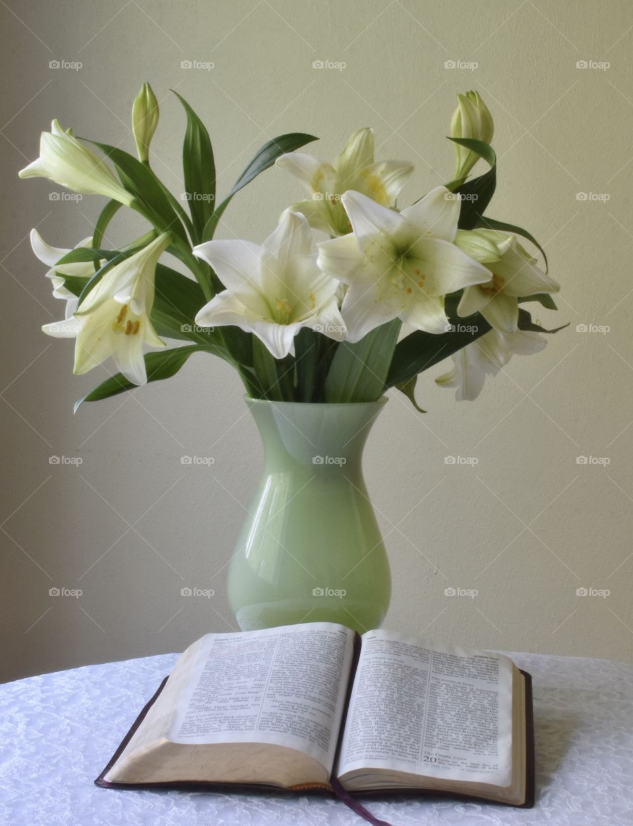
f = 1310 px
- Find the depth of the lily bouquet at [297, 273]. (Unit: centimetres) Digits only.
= 114
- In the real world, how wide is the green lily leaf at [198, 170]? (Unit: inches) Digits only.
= 1
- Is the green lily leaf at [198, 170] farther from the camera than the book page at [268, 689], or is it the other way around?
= green lily leaf
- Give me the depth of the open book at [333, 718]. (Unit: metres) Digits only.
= 1.04
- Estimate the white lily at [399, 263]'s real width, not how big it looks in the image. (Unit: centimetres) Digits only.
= 13
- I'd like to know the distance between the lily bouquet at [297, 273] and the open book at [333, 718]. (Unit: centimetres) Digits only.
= 38
